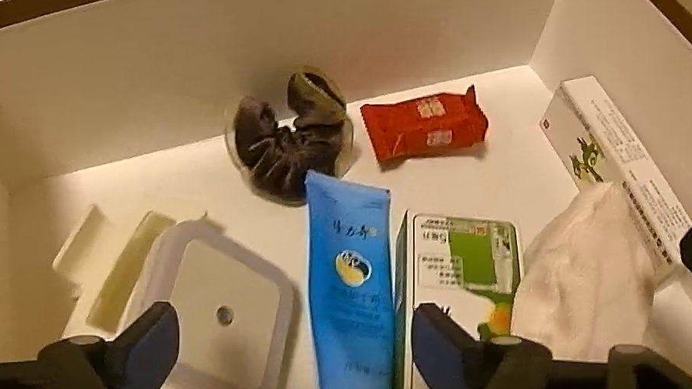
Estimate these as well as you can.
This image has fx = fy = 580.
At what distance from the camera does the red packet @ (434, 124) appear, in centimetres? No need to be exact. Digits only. 30
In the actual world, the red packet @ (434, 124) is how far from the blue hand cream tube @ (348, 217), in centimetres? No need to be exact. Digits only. 7
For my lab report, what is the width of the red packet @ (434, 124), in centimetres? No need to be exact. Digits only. 3
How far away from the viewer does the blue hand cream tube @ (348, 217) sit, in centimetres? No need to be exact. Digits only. 28
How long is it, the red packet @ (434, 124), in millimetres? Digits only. 65
